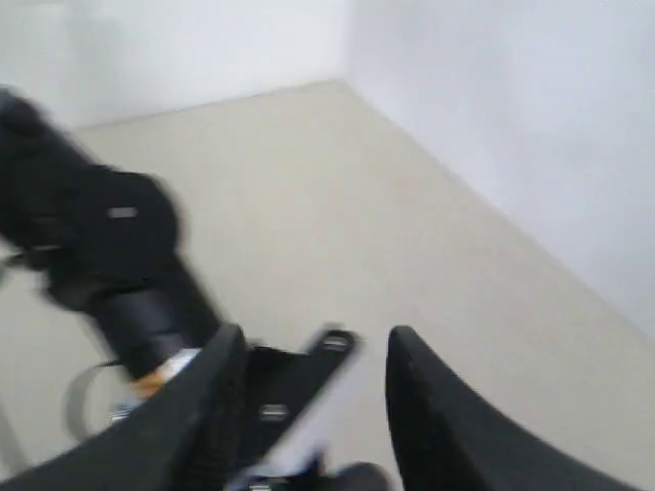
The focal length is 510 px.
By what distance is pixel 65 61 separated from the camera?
2.296ft

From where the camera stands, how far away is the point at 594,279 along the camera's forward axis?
0.591 meters

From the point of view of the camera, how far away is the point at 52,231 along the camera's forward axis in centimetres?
25.4

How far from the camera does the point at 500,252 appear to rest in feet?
2.007

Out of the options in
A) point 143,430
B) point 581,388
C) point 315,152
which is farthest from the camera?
point 315,152

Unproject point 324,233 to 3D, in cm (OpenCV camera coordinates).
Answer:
(-0.3, -1.6, 64.2)

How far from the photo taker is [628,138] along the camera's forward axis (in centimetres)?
50.8

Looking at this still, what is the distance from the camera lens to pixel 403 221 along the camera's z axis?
65.6 cm

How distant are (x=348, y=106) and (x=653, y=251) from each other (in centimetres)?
54.6

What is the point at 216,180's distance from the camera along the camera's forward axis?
72.7 centimetres

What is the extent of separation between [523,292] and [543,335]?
5.7cm

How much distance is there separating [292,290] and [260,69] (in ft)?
1.492

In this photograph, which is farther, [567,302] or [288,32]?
[288,32]

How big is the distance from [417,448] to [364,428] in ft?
1.204

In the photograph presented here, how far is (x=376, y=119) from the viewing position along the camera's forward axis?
2.842ft

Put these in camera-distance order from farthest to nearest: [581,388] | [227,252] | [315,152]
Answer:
[315,152], [227,252], [581,388]

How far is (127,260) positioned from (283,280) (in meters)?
0.326

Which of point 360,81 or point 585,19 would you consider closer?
point 585,19

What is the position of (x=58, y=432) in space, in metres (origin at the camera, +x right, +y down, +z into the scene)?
(-0.229, 0.159, 0.442)

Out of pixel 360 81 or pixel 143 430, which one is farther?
pixel 360 81

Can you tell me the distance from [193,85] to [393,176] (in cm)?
35.7

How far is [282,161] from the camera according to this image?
0.767m

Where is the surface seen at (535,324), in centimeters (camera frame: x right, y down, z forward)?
(21.3, 8.1, 53.0)
